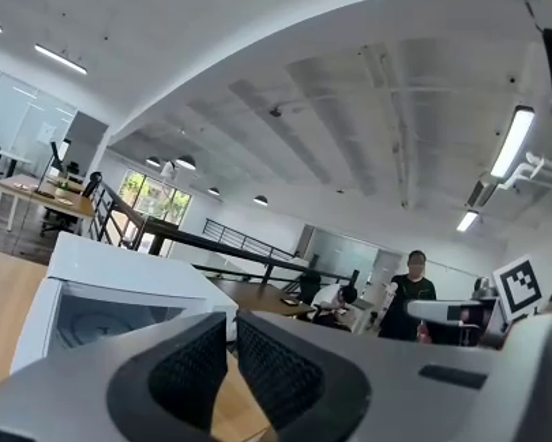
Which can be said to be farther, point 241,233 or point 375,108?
point 241,233

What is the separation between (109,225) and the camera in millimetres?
1903

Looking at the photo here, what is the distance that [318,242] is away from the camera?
636.8cm

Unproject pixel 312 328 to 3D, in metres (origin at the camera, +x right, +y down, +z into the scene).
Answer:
(0.018, 0.048, 0.090)

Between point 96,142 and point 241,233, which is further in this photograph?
point 241,233

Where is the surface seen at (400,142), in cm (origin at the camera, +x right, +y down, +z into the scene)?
(198.5, -118.1, 299.5)

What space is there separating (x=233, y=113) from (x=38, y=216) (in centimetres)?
403.5

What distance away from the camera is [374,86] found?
2158 mm

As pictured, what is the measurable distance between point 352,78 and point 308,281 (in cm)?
276.7

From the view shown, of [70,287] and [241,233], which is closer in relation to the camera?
[70,287]

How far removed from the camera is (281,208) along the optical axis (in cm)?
620.4

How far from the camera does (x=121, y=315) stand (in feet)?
1.597

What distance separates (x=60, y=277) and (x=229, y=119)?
4.381 metres

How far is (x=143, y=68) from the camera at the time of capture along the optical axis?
8.522 ft

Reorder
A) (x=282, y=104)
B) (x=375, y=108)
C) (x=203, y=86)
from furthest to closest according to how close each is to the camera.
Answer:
1. (x=282, y=104)
2. (x=375, y=108)
3. (x=203, y=86)

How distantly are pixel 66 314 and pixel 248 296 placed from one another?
51.26 inches

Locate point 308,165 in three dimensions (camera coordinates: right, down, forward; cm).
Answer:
(80.8, -131.2, 490.9)

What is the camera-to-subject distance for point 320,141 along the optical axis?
12.940 feet

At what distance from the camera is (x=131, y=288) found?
33.2cm

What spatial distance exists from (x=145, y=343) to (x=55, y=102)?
5.420m

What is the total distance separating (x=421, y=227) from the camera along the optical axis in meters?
5.116

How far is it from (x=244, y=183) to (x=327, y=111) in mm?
3758

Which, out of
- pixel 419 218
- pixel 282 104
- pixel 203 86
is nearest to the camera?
pixel 203 86
